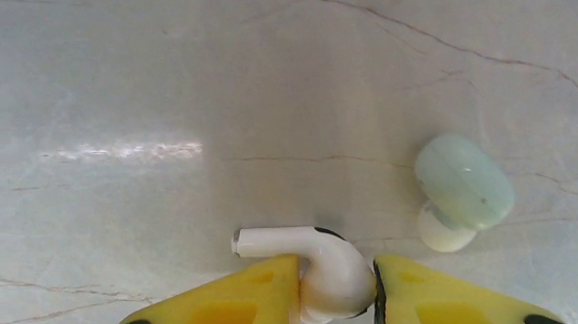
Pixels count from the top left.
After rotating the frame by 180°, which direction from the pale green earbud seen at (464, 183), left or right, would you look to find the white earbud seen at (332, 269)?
right

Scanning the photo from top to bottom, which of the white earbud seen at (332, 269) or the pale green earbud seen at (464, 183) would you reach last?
the white earbud

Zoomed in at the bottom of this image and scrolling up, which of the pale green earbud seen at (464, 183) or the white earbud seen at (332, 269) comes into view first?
the white earbud

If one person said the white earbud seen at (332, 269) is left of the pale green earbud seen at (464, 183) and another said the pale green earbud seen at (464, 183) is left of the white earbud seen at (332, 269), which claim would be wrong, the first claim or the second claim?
the second claim

